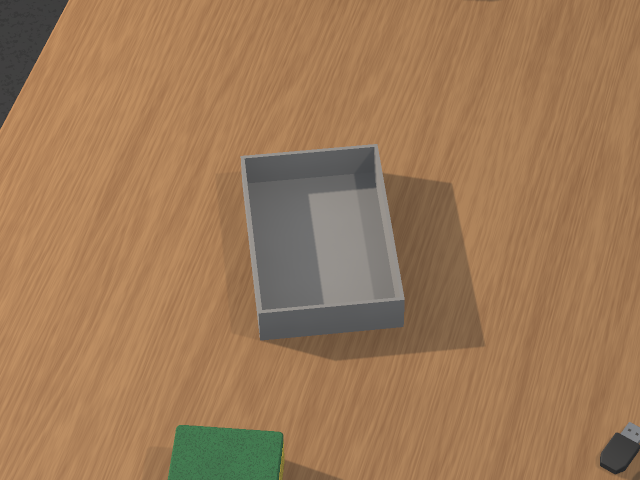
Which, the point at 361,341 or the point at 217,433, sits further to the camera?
the point at 361,341

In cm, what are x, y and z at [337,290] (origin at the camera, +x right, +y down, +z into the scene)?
(1.2, 3.3, 128.4)

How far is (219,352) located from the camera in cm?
125.7

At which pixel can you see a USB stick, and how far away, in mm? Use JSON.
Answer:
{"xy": [621, 449], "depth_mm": 1198}

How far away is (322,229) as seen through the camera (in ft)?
4.322

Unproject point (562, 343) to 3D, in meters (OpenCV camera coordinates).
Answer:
(0.157, 0.067, 1.259)

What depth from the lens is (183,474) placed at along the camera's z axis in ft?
3.812

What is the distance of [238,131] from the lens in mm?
1380

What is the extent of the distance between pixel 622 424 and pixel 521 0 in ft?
1.262

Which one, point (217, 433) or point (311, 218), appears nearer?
point (217, 433)

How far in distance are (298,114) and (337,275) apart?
5.97 inches

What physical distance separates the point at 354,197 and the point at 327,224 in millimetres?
30

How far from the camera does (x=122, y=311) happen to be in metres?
1.278

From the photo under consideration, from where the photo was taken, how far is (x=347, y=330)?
126.4 centimetres

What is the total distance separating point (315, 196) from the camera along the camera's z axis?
133.6 centimetres

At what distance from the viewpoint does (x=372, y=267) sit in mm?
1296

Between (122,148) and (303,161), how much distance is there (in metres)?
0.133

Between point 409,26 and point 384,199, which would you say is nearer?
point 384,199
